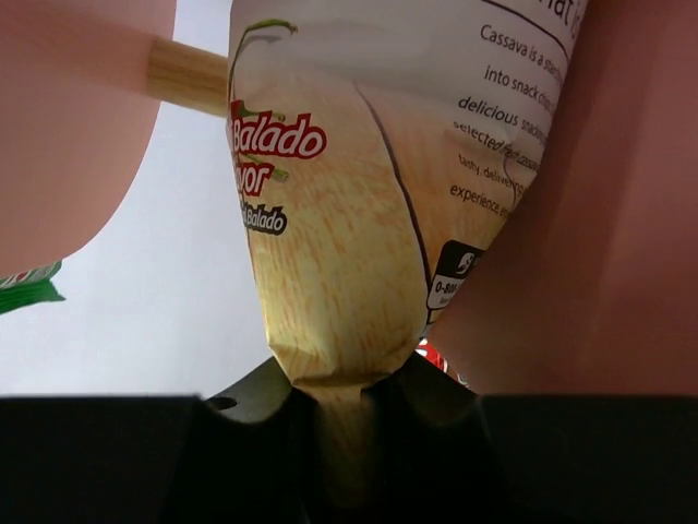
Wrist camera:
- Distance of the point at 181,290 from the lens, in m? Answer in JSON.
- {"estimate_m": 0.674}
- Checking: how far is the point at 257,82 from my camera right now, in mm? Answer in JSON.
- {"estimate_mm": 89}
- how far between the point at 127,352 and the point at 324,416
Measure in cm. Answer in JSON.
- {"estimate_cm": 70.1}
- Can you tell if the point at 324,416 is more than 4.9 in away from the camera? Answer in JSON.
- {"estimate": false}
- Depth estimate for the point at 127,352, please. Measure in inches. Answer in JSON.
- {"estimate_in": 26.8}
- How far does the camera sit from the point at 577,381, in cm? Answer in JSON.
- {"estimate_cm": 10.0}
